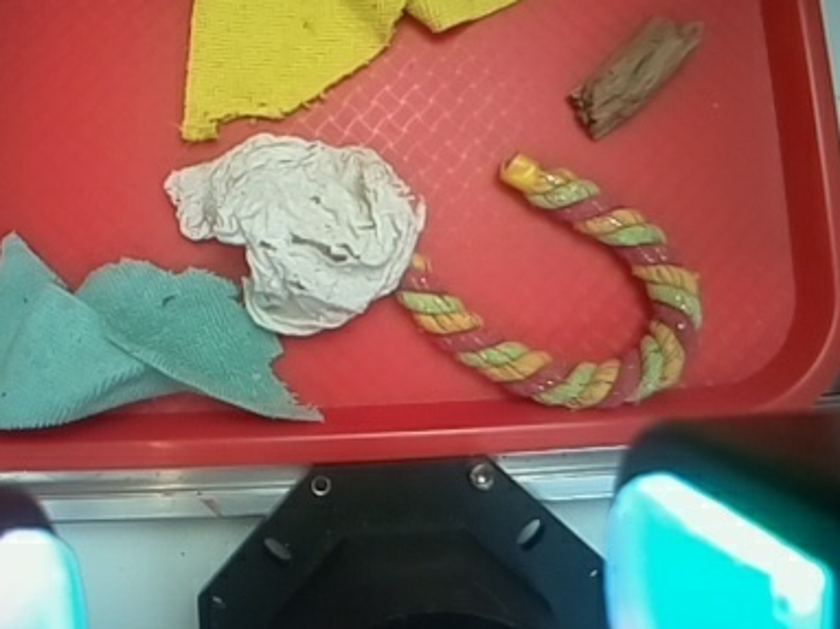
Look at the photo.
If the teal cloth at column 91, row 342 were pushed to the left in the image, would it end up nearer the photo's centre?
No.
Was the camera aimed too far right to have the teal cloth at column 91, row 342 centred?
Yes.
